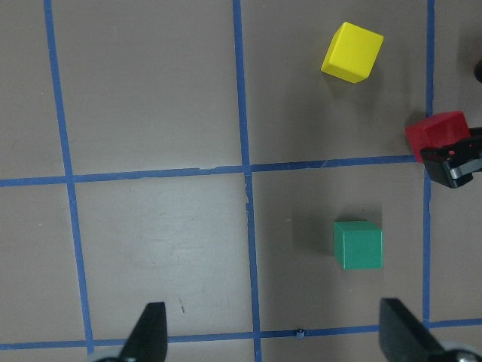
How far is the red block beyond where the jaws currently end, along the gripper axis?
Something like 26.1 cm.

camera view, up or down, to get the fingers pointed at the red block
Up, in its own frame.

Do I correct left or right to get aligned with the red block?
It's right for the red block.

